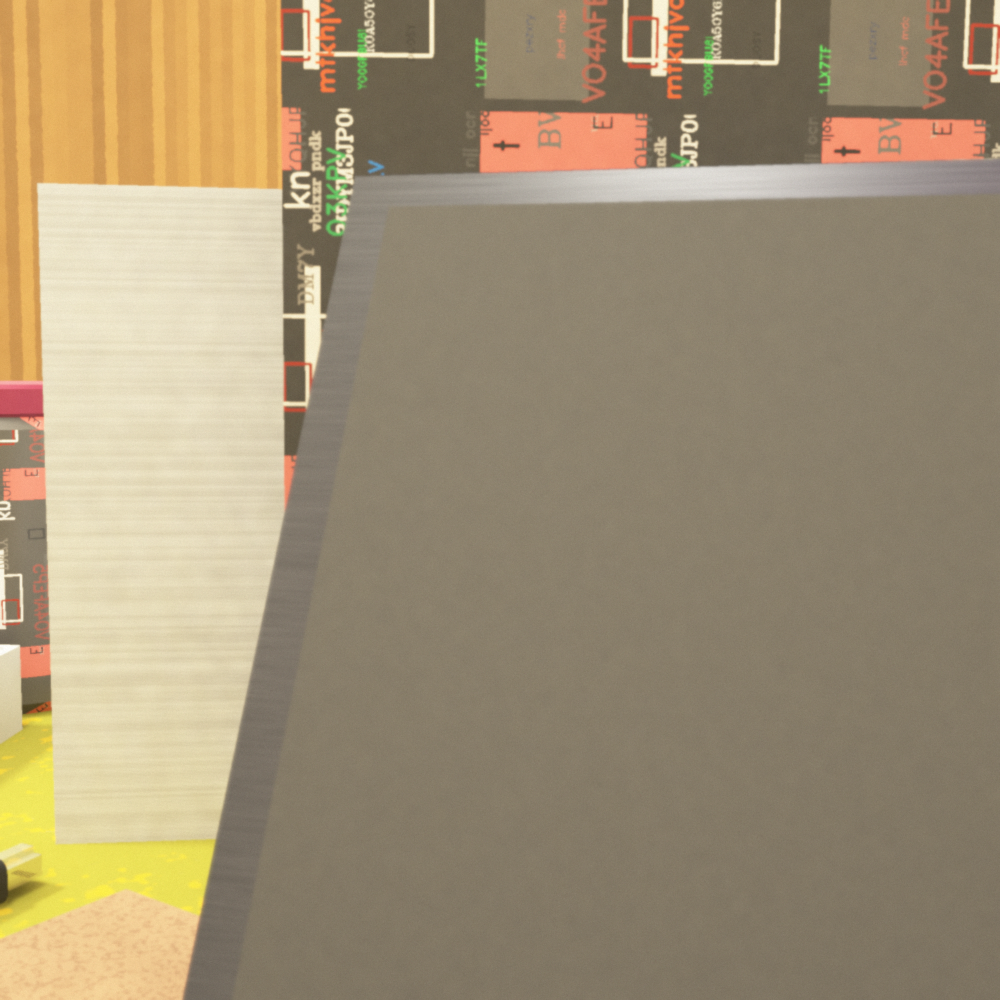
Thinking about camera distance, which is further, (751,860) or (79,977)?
(79,977)

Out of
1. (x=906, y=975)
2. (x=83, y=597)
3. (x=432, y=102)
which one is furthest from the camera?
(x=83, y=597)

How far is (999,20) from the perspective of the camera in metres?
0.364

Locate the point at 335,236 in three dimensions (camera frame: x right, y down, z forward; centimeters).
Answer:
(-4.5, -7.2, 36.3)

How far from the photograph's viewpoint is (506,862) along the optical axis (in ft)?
0.701

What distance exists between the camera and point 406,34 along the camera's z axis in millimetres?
358

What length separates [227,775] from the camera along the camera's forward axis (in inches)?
17.86

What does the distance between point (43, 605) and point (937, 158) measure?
0.430m

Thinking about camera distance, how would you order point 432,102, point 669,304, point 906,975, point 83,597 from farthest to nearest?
point 83,597, point 432,102, point 669,304, point 906,975

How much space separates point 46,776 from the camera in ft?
1.709

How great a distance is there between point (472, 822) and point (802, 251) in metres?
0.119

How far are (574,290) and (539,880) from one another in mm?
109

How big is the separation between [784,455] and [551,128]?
166 mm

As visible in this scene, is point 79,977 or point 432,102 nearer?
point 79,977

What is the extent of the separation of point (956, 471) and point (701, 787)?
6.8 centimetres

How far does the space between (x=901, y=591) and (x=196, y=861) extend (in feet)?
0.963

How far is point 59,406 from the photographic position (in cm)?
43.4

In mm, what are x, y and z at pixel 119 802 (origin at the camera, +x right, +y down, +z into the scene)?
(-129, 103, 450)

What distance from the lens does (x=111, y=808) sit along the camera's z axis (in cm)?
45.0

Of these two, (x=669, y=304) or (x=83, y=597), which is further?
(x=83, y=597)

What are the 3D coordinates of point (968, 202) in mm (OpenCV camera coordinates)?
(85, -54, 241)

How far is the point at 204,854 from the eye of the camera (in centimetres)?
44.1

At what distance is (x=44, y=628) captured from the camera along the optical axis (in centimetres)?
60.5
